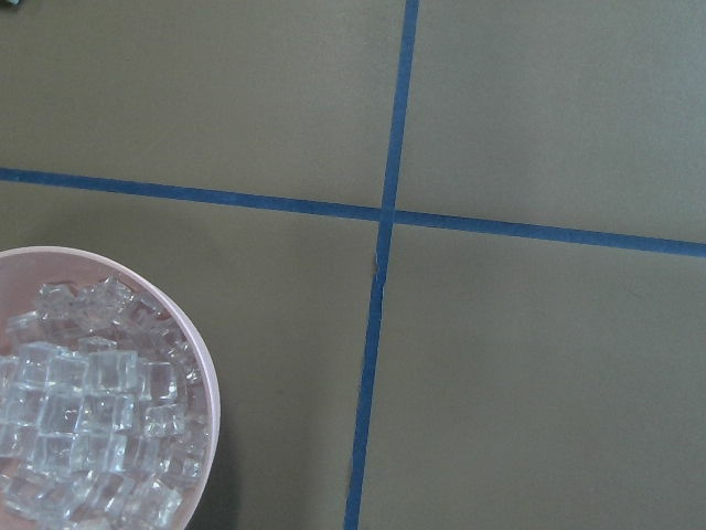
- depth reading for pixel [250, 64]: 401 mm
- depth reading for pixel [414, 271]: 382 mm
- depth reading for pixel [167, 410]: 328 mm
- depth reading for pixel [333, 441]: 373 mm
